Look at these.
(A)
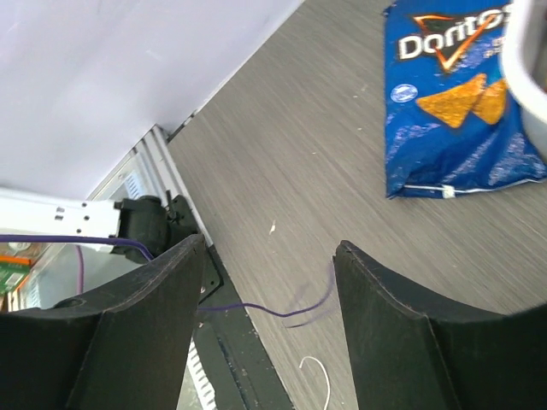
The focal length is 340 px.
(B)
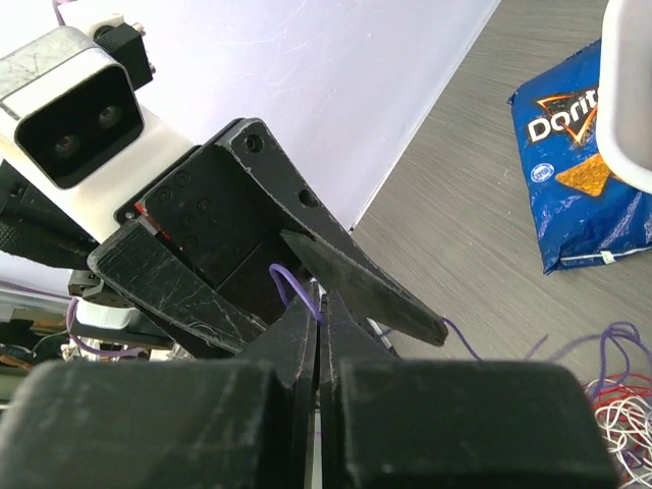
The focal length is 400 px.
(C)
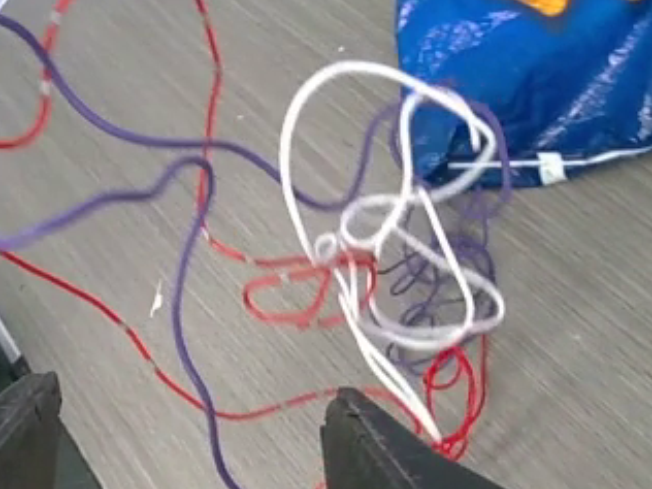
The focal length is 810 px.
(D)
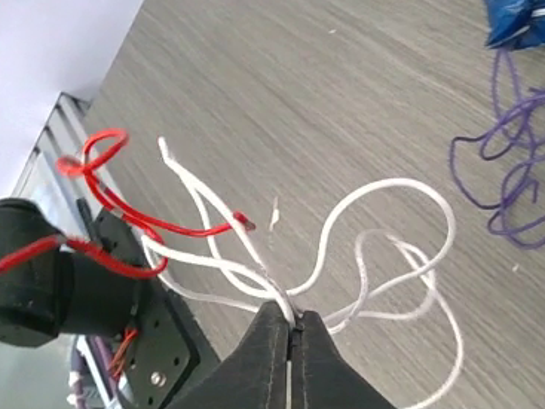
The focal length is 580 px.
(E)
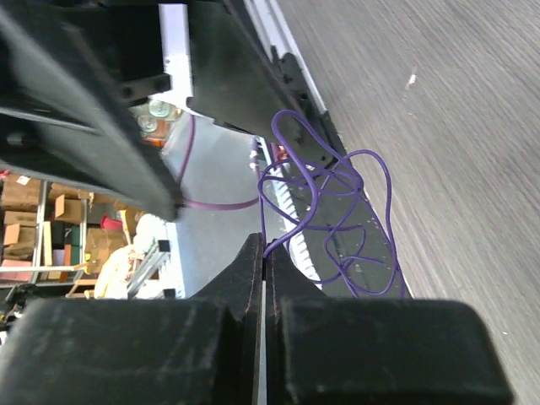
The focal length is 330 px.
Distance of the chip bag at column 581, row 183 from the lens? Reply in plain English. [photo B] I'd say 0.483 m.
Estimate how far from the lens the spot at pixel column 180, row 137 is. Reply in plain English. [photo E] About 0.779 m from the camera.
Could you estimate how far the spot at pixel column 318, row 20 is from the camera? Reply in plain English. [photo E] Somewhere near 0.444 m.
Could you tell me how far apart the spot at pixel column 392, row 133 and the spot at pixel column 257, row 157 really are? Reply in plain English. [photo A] Around 0.222 m.
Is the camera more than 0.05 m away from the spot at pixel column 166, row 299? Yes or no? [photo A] Yes
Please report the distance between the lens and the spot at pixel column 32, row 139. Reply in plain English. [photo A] 0.626 m.
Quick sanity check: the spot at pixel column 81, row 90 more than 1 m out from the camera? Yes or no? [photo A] No
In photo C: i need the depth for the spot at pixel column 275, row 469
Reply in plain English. It's 0.427 m away.
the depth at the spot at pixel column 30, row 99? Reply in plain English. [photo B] The depth is 0.122 m.
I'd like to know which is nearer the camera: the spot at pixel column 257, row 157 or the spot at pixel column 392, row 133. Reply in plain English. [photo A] The spot at pixel column 392, row 133 is the nearer one.
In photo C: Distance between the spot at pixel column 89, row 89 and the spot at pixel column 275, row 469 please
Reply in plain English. About 0.310 m.
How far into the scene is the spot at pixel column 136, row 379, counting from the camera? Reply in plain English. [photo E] Looks like 0.030 m.
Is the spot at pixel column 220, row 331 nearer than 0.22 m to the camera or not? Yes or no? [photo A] No
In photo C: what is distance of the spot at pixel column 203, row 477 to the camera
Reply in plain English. That's 0.443 m.
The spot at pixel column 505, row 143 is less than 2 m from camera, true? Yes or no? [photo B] Yes
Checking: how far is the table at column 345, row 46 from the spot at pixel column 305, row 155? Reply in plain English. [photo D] Around 0.073 m.
